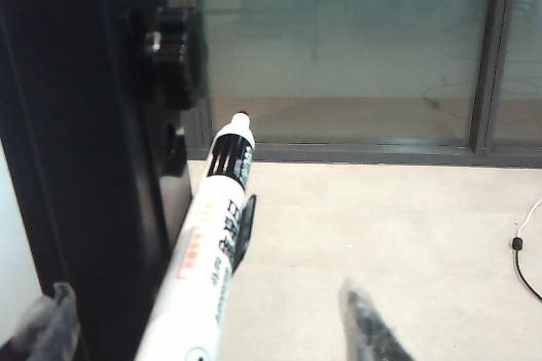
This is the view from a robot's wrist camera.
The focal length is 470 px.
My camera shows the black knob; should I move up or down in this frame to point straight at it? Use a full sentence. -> Seen from the hand camera, aiming at the black knob calls for a shift up.
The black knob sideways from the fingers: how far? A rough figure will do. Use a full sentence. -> Seen from the wrist camera, the black knob is offset from the fingertips by 6 millimeters to the left.
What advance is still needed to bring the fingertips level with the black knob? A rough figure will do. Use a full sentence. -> Looking down the gripper's axis, the fingertips are behind the black knob by 20 millimeters.
